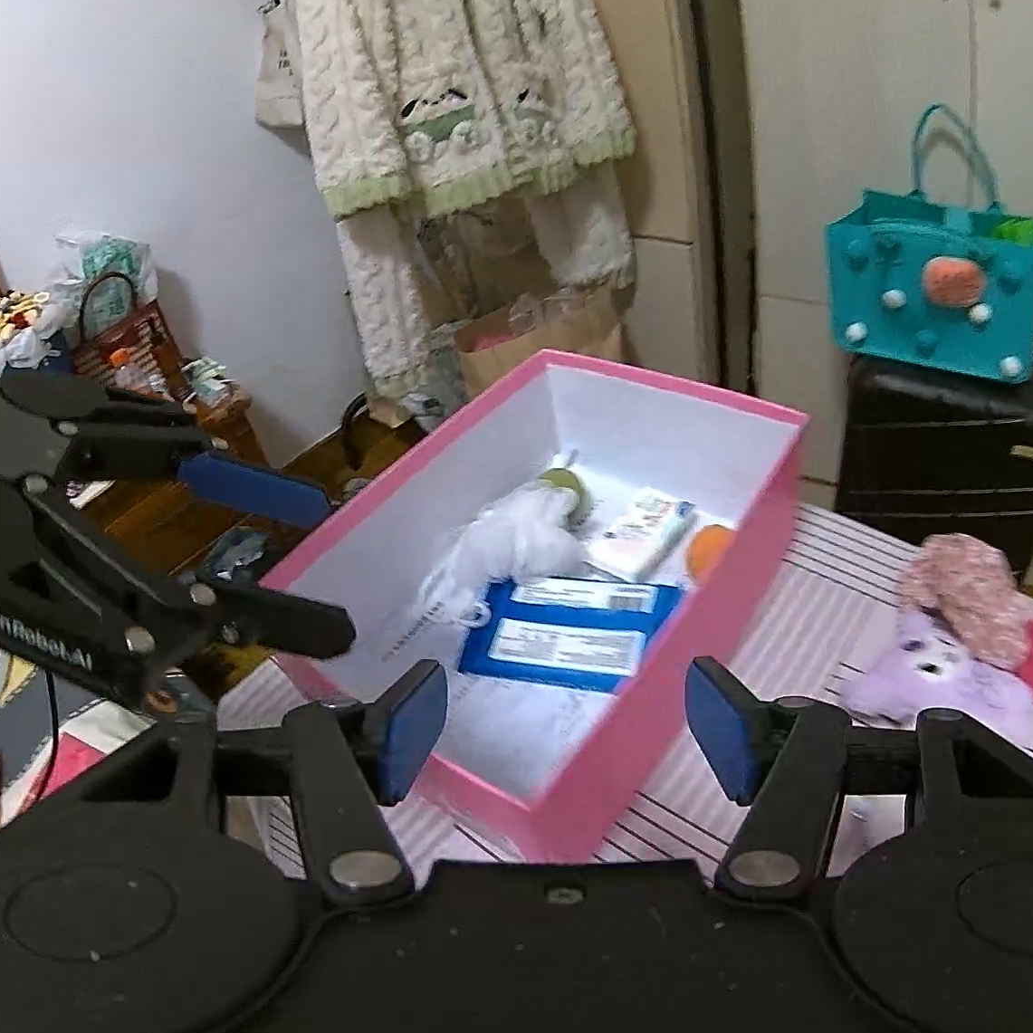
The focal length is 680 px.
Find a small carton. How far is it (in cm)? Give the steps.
Position in the image: (651, 534)
Edge pixels: (619, 515), (667, 558)
Apparent size = sqrt((667 - 619)^2 + (558 - 515)^2) = 64 px
Physical size: about 4.4 cm
Depth = focal length * physical size / apparent size = 680 * 4.4 / 64 = 46.8 cm
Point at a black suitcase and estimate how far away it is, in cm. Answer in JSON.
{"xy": [954, 448], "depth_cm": 80.3}
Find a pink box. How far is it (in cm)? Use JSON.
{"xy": [664, 683], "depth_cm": 30.1}
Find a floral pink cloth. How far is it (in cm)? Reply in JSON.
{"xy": [972, 588], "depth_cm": 31.7}
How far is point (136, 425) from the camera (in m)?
0.208
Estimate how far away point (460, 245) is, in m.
1.464
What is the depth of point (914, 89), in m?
0.700
